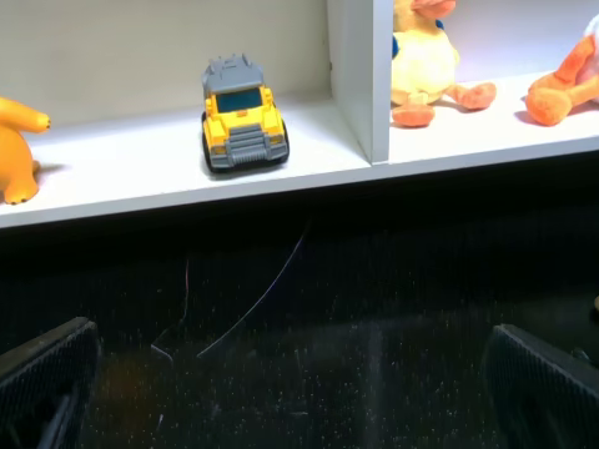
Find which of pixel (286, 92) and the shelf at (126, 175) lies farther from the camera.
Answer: Pixel (286, 92).
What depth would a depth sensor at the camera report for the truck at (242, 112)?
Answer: 28.5 cm.
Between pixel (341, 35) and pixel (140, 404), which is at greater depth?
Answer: Pixel (341, 35).
